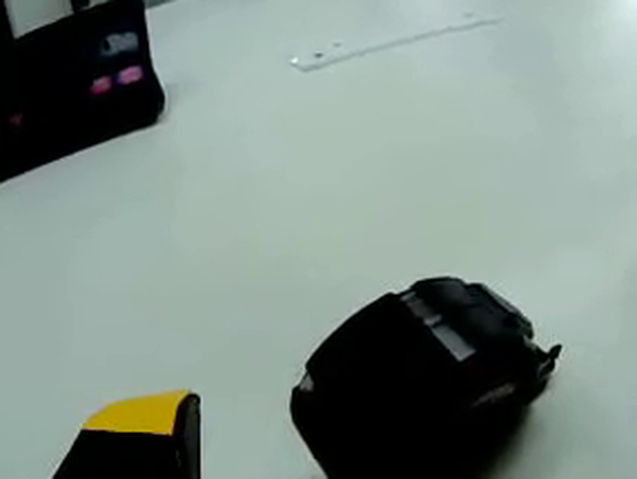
In this picture, how far from the camera is the spot at (121, 50)?
A) 210 millimetres
B) 452 millimetres
C) 2088 millimetres
D) 971 millimetres
B)
How far away from the viewer does the tape measure at (413, 390) sit?
A) 260 millimetres
B) 181 millimetres
C) 126 millimetres
D) 88 millimetres
C)
From this vantage point, how far off is the spot at (214, 440)?
A) 137 millimetres
B) 359 millimetres
C) 222 millimetres
C)
